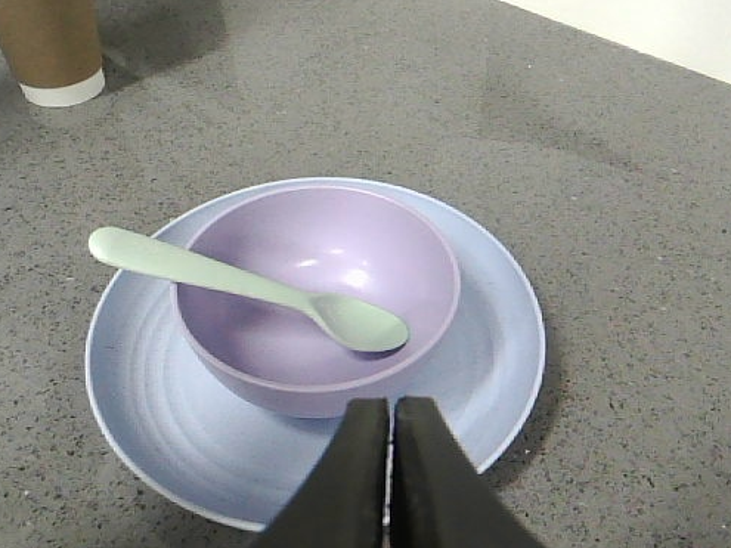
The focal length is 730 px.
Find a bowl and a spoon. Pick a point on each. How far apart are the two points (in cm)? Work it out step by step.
Bowl: at (310, 237), depth: about 40.9 cm
Spoon: at (356, 322), depth: about 37.9 cm
Offset in the image plane: about 5.3 cm
Depth offset = 40.9 - 37.9 = 3.0 cm
Distance = sqrt(offset in the image plane^2 + depth offset^2) = sqrt(5.3^2 + 3.0^2) = 6.1 cm
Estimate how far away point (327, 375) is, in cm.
37.3
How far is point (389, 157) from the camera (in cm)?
52.3
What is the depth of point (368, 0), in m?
0.696
